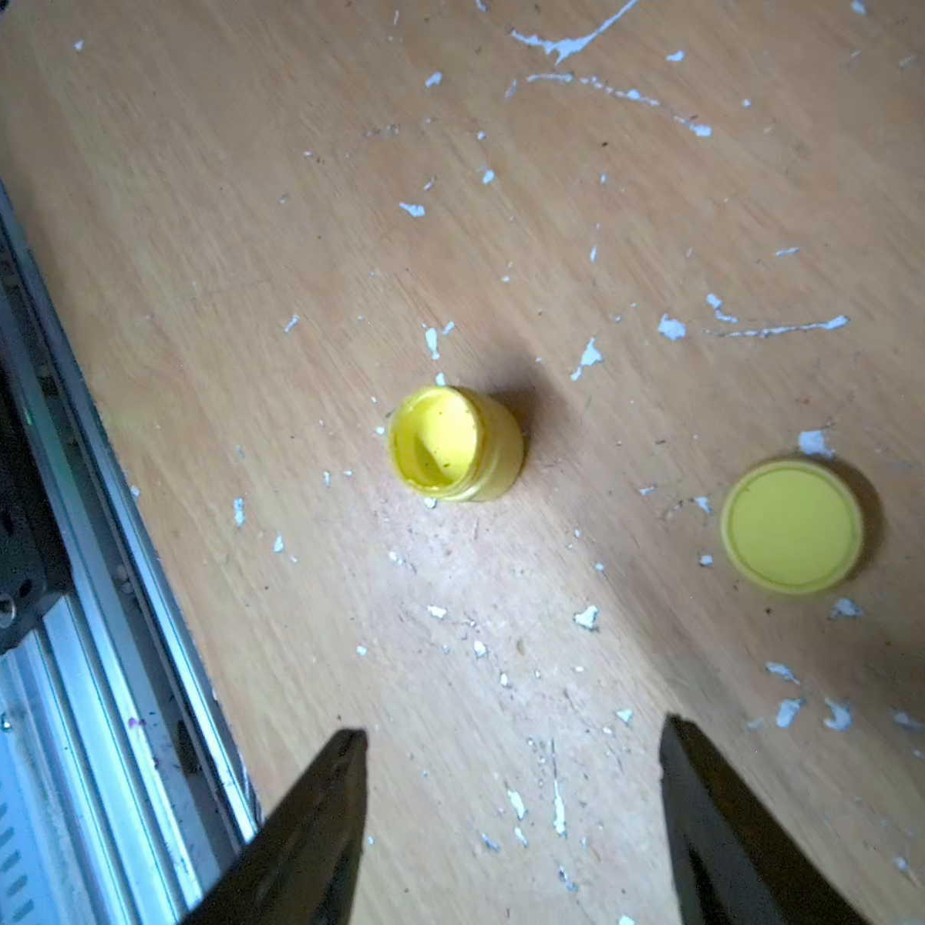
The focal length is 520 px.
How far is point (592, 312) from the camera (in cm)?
16.6
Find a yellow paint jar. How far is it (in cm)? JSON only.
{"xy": [453, 432], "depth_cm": 15.5}
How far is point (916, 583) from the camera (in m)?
0.131
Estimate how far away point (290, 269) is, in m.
0.217
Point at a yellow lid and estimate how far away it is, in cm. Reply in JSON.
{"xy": [792, 512], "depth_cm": 13.3}
